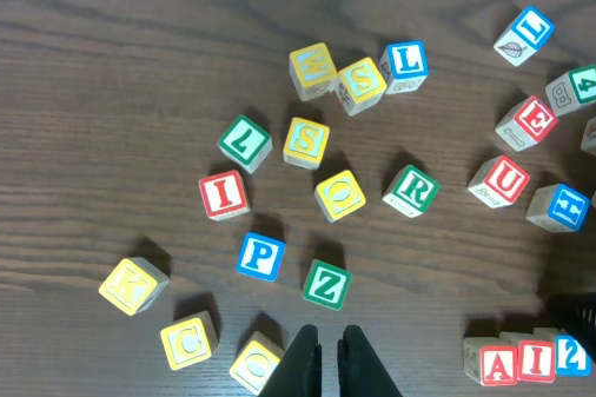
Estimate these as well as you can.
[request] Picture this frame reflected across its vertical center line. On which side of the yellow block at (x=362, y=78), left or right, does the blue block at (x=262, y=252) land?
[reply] Right.
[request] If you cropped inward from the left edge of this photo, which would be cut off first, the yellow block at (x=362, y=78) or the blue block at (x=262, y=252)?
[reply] The blue block.
